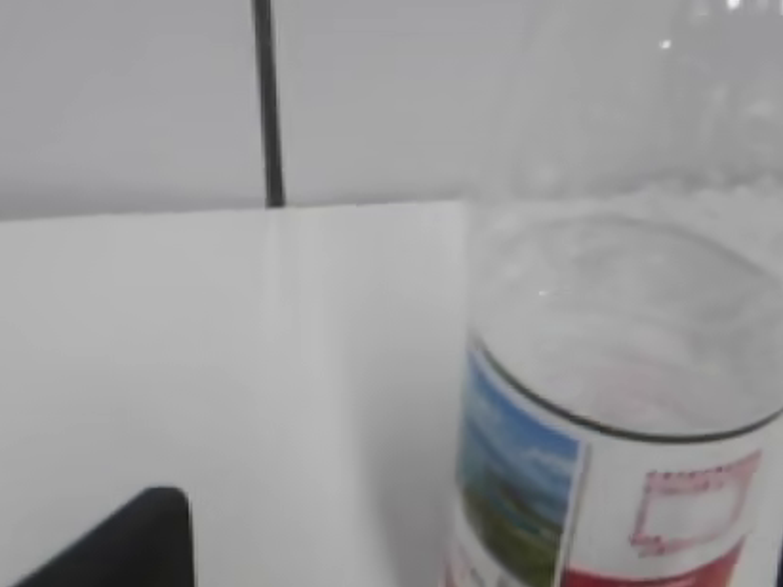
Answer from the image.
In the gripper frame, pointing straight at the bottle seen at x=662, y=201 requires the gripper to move down.
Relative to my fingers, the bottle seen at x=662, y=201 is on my right.
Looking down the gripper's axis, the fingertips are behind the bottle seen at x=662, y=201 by 14.9 in.
